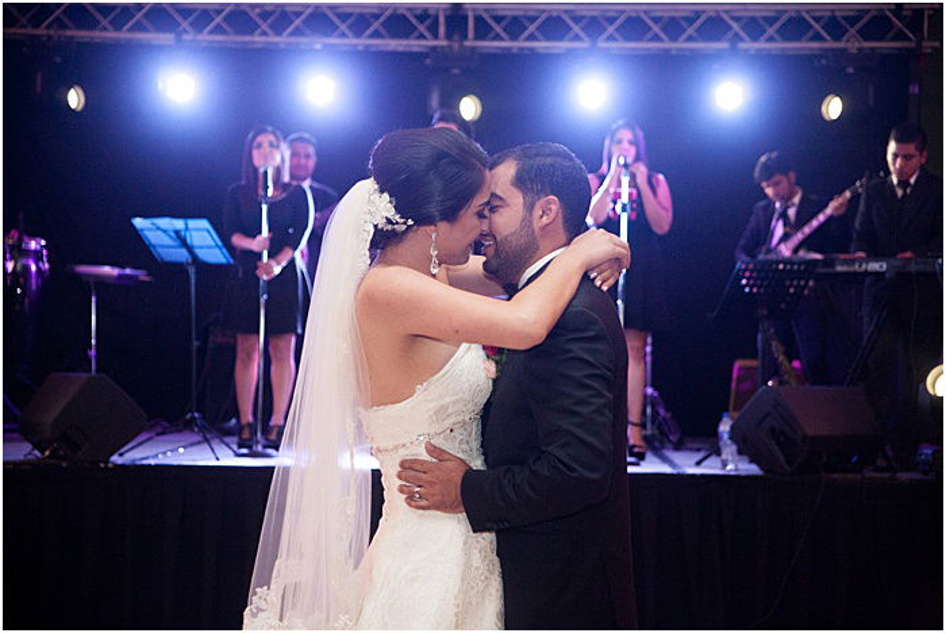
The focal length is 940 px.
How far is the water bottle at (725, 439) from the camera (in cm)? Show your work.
Edges: (724, 413), (733, 471)
Actual size across the view ≈ 34.4 cm
Size in the image = √((733 − 724)² + (471 − 413)²) = 59 px
Depth = focal length × actual size ÷ size in the image = 940 × 34.4 ÷ 59 = 548.1 cm
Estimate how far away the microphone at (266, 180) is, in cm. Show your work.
Edges: (267, 166), (267, 198)
Actual size across the view ≈ 19.5 cm
Size in the image = 198 − 166 = 32 px
Depth = focal length × actual size ÷ size in the image = 940 × 19.5 ÷ 32 = 572.8 cm
